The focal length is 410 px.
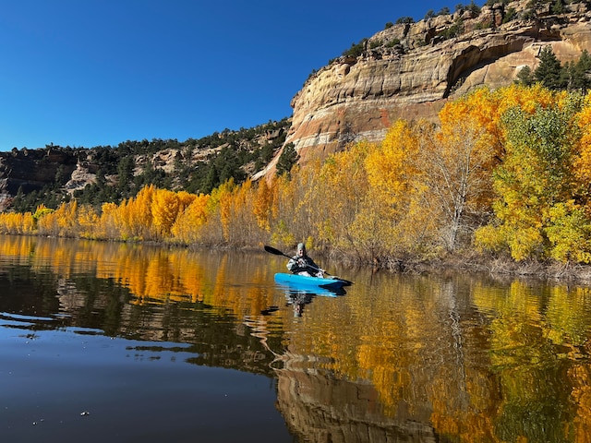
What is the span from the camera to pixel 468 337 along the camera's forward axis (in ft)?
24.0

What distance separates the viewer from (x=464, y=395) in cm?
452

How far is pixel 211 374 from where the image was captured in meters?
5.01

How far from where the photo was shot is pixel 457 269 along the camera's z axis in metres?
24.2

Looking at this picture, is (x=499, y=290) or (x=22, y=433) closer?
(x=22, y=433)

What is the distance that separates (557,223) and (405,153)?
33.2 ft

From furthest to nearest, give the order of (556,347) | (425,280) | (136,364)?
(425,280), (556,347), (136,364)

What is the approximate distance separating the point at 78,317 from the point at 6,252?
91.5ft

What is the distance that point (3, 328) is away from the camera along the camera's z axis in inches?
276

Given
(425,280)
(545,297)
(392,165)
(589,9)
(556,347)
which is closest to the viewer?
(556,347)

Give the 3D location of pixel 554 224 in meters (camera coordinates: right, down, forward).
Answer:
(13.19, 0.16, 20.86)

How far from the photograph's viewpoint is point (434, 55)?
6269 cm

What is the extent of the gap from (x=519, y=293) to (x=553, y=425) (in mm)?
11702

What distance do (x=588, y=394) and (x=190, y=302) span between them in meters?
8.20

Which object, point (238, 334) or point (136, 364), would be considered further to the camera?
point (238, 334)

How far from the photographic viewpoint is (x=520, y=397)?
4.51 meters

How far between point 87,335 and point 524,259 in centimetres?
2213

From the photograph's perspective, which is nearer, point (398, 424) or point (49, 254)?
point (398, 424)

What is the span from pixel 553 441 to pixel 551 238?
64.0 feet

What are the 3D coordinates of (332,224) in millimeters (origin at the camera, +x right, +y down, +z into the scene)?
(2823, 244, 30922)

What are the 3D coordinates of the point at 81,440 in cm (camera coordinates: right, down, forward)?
(-171, 175, 328)

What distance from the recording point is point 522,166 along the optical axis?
21.5 m

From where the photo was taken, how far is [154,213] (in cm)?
6450
